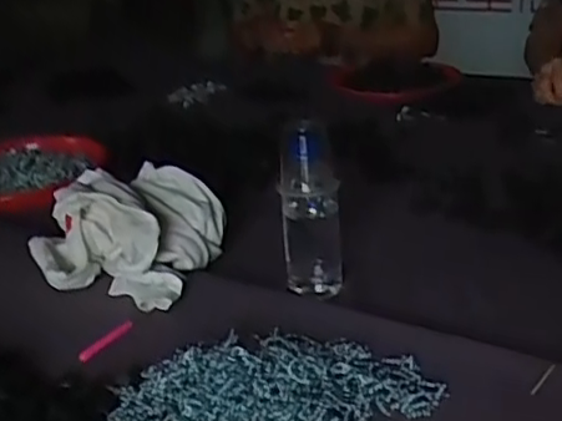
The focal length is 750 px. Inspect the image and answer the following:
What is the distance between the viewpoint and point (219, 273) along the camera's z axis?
0.830m

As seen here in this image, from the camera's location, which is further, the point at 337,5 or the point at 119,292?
the point at 337,5

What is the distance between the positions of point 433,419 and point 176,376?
21.1cm

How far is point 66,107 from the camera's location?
145.1 cm

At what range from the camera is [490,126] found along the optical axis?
122.3 centimetres

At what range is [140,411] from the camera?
1.955ft

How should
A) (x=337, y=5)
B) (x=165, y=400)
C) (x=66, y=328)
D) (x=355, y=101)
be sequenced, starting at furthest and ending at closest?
1. (x=337, y=5)
2. (x=355, y=101)
3. (x=66, y=328)
4. (x=165, y=400)

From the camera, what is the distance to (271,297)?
773 millimetres

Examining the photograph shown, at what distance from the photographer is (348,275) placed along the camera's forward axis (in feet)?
2.702

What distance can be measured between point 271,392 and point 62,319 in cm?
28.3

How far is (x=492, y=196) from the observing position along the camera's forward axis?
1.007 metres

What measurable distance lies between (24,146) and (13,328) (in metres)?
0.522

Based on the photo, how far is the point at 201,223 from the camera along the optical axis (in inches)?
33.35

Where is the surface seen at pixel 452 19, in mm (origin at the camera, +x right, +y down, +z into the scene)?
(623, -693, 2710)

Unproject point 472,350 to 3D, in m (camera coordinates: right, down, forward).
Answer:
(0.173, 0.126, 0.673)

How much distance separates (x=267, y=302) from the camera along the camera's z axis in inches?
30.06

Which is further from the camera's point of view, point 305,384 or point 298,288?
point 298,288

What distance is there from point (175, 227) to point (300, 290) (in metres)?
0.155

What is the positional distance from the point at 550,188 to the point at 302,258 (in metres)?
0.400

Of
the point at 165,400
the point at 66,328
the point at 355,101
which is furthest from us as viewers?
the point at 355,101

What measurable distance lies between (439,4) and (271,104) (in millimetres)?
1219

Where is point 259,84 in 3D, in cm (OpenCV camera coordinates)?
(-4.5, -27.1, 161.8)

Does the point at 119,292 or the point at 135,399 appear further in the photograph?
the point at 119,292
